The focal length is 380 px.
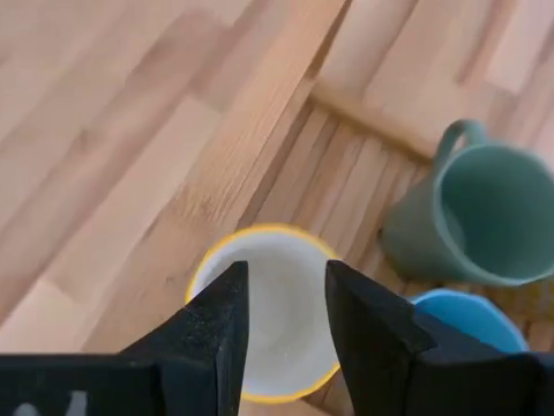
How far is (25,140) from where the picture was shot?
28.6 cm

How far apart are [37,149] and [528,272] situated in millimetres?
356

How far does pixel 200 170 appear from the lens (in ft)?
1.009

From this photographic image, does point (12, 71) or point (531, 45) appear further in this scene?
point (531, 45)

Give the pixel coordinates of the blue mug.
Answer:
(466,324)

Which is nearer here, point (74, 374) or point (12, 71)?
point (74, 374)

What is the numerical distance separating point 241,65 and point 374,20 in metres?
0.148

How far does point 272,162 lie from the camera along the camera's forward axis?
30.1 centimetres

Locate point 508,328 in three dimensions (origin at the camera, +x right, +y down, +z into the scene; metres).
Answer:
(0.127, 0.067, 0.212)

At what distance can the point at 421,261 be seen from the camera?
10.60 inches

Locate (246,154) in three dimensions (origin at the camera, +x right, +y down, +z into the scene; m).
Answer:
(-0.026, -0.045, 0.318)

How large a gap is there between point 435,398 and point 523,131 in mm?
404

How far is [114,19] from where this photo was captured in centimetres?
32.7

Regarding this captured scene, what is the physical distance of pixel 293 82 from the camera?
31.6 cm

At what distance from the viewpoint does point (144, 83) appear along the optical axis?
0.317 m

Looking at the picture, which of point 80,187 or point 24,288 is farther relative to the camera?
point 80,187

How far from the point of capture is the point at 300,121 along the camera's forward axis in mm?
327

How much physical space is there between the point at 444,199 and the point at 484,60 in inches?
6.96

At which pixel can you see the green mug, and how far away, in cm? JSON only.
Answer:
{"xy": [489, 225], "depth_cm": 29.5}
